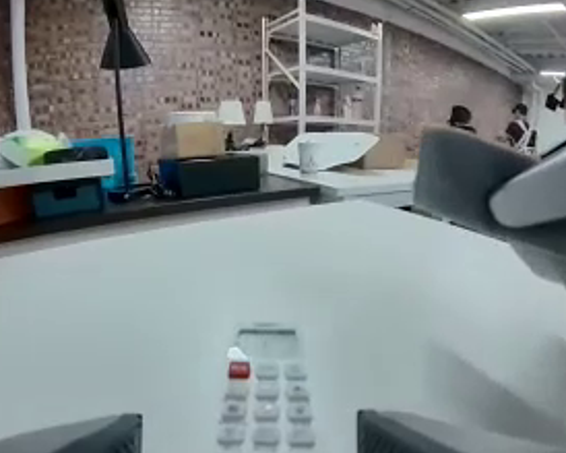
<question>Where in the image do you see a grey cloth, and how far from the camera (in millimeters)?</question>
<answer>Not in frame</answer>
<question>Give me the range from the camera to the spot at pixel (389, 166). (in millimeters) Just the number.</question>
<answer>1167</answer>
<question>Where in the image do you see the white remote control, and how far from the camera (in millimeters)?</question>
<answer>(265, 443), 116 mm</answer>
<question>What's the camera's distance to the spot at pixel (129, 209)? (in millimeters) Just the number.</question>
<answer>573</answer>
